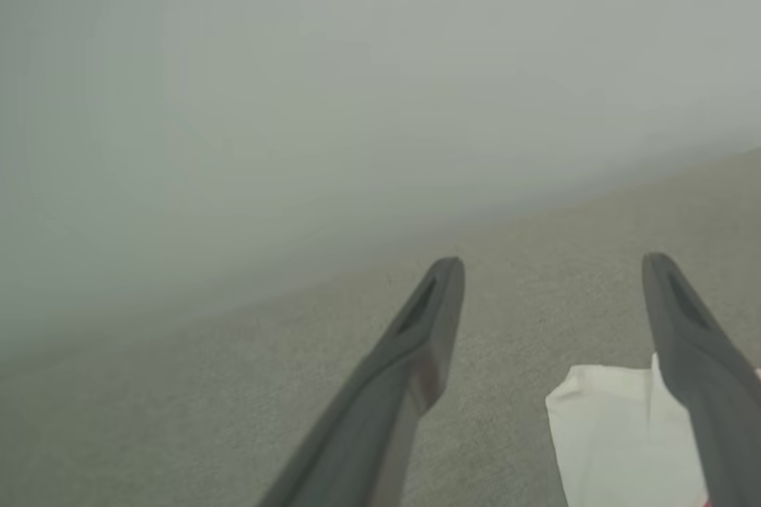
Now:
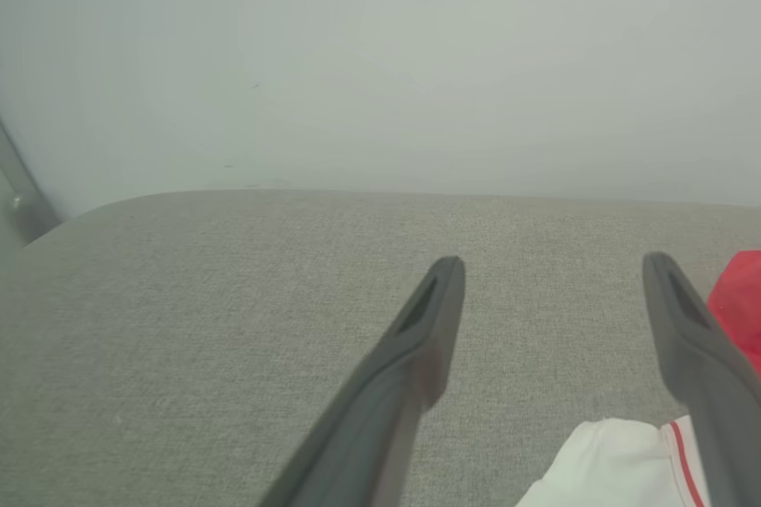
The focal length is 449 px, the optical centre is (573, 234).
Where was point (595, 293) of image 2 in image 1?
[426, 483]
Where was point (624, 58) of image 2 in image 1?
[395, 51]
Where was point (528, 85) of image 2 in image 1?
[270, 117]
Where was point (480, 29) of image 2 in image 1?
[159, 61]
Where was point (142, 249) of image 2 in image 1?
out of view
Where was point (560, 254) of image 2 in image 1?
hidden
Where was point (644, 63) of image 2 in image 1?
[425, 51]
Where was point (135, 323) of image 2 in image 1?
out of view
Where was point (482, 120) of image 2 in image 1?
[223, 179]
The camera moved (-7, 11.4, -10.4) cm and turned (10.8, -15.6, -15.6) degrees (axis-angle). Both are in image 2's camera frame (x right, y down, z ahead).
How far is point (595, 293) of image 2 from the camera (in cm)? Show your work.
Same point in image 1: (426, 483)
Lens distortion: small
With the camera's turn undone = (426, 483) rotated by (-10.8, 15.6, 15.6) degrees = (468, 546)
Disparity in y = 546 - 293 = 253 px
Pixels from centre = 546 - 234 = 312 px
Depth = (focal length * move down - pixels from centre * move ahead) / disparity = (449 * 11.4 - 312 * (-10.4)) / 253 = (5118.6 - (-3244.8)) / 253 = 8363.4 / 253 = 33.1 cm
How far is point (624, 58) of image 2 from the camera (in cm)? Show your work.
Same point in image 1: (395, 51)
Lens distortion: small
With the camera's turn undone = (395, 51) rotated by (-10.8, 15.6, 15.6) degrees = (569, 129)
Disparity in y = 129 - 58 = 71 px
Pixels from centre = 129 - 234 = -105 px
Depth = (focal length * move down - pixels from centre * move ahead) / disparity = (449 * 11.4 - (-105) * (-10.4)) / 71 = (5118.6 - 1092) / 71 = 4026.6 / 71 = 56.7 cm
